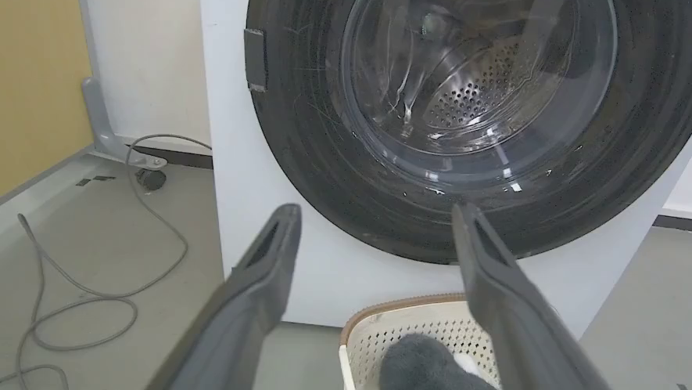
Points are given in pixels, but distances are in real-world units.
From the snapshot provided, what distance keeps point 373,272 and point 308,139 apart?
0.243m

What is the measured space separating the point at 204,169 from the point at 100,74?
352mm

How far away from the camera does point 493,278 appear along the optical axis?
7.2 cm

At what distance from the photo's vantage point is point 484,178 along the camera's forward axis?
1.686 feet

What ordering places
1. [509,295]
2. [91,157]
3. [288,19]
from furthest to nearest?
[91,157] → [288,19] → [509,295]

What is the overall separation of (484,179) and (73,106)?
99.1 centimetres

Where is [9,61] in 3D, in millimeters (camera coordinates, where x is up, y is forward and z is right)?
(268, 802, -675)

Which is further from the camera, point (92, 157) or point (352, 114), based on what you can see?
point (92, 157)

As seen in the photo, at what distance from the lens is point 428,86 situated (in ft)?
1.630

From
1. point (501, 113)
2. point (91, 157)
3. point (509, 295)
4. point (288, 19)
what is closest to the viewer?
point (509, 295)

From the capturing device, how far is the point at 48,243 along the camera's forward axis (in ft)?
2.805

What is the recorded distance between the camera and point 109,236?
892 mm

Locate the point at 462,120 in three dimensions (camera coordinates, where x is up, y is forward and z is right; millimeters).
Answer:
(101, 514, 158)

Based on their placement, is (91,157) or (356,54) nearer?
(356,54)

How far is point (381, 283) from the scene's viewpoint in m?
0.604

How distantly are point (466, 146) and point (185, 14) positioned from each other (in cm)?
79.0

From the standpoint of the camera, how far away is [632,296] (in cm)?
82.5

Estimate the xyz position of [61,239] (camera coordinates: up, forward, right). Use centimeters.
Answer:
(-9.6, 87.4, -61.6)

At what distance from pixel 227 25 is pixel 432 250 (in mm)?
371

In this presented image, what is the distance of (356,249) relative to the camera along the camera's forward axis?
0.574 meters

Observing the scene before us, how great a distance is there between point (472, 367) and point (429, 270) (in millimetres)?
166

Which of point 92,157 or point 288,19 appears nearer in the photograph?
point 288,19

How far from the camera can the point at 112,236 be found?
0.892 meters
